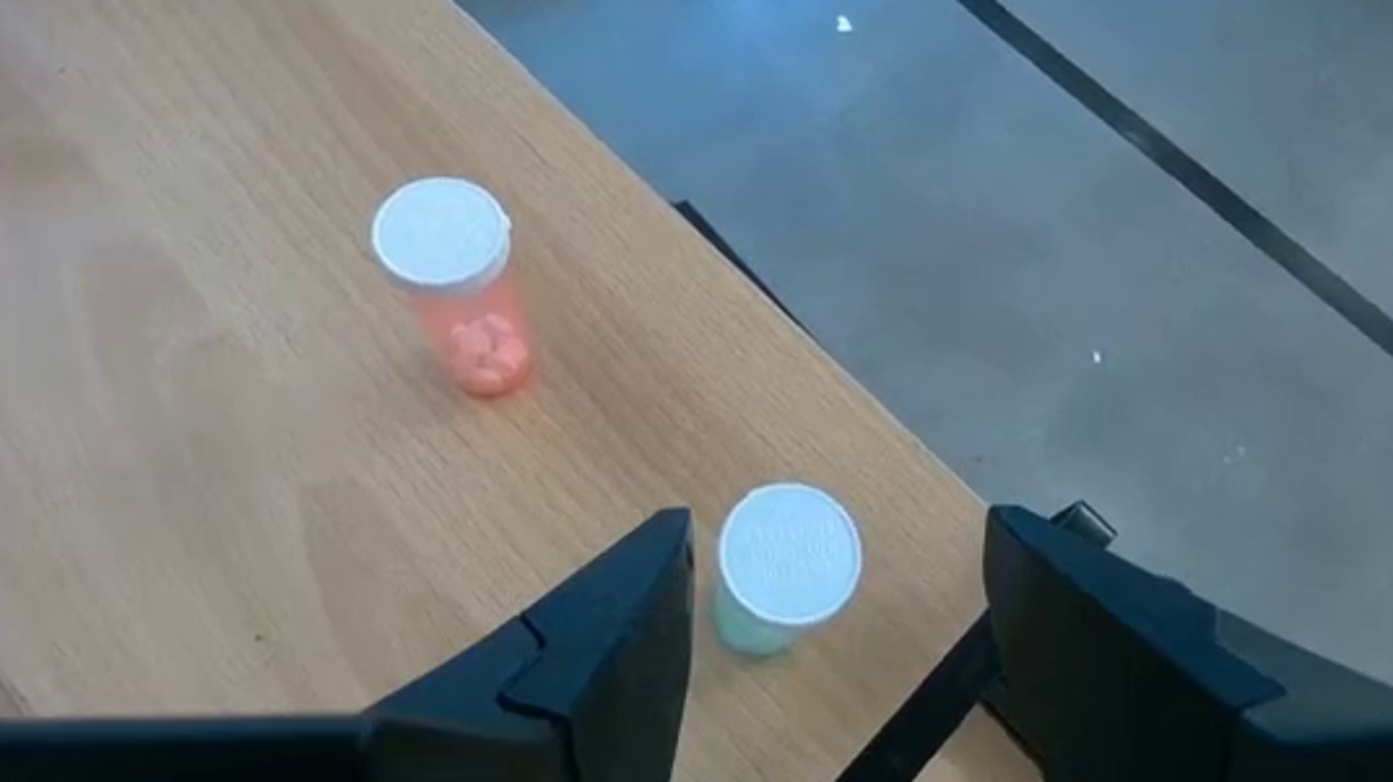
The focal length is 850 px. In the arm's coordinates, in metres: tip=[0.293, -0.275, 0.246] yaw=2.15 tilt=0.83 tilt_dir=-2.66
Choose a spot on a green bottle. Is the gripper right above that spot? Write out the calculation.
Green bottle: pixel (783, 567)
Where the gripper would land: (805, 616)
Error right in the picture ≈ -0.004 m
Error up in the picture ≈ 0.009 m
Picture right, in the arm's axes = (cos(yaw), sin(yaw)) = (cos(2.15), sin(2.15)) = (-0.547, 0.837)
Picture up, in the arm's axes = (-sin(yaw), cos(yaw)) = (-0.837, -0.547)
Move = error right × picture right + error up × picture up = -0.004 × (-0.547, 0.837) + 0.009 × (-0.837, -0.547) = (-0.005, -0.008) m
Target = tip + move = (0.293, -0.275) + (-0.005, -0.008) = (0.288, -0.283) m
Length of the move = √((-0.005)² + (-0.008)²) = 0.009 m
Lined up (within 0.02 m)? 0.009 < 0.02, so yes
